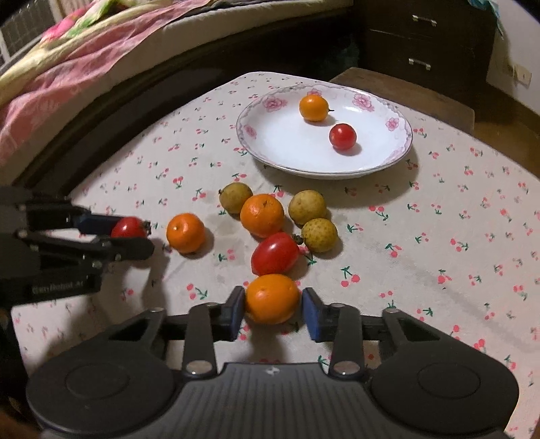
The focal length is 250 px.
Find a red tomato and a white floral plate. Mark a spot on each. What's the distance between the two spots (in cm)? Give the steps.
Red tomato: at (276, 255), depth: about 16.8 cm
White floral plate: at (272, 130), depth: about 27.5 cm
Difference across the image: about 13.5 cm
Depth difference = 27.5 - 16.8 = 10.7 cm
Straight-line distance = sqrt(difference across the image^2 + depth difference^2) = sqrt(13.5^2 + 10.7^2) = 17.2 cm
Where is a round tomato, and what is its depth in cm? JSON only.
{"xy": [130, 226], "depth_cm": 18.1}
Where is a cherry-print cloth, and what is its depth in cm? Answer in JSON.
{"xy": [439, 233], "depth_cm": 18.4}
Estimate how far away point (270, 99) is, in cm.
28.2
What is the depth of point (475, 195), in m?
0.199
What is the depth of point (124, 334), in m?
0.069
